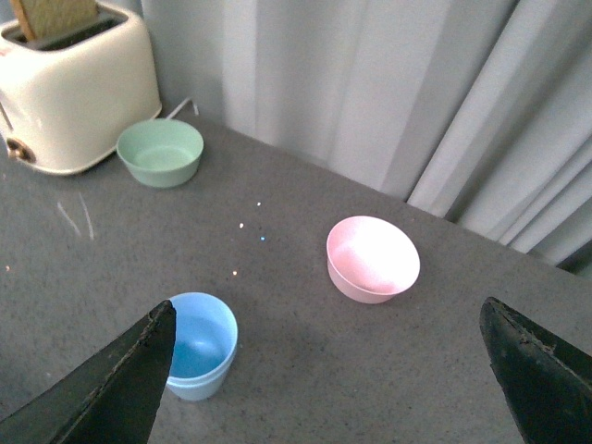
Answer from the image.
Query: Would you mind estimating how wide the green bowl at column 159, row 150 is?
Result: Approx. 11.5 cm.
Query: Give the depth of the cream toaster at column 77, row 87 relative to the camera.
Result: Approx. 45.7 cm.
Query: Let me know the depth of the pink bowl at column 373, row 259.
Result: Approx. 50.0 cm.
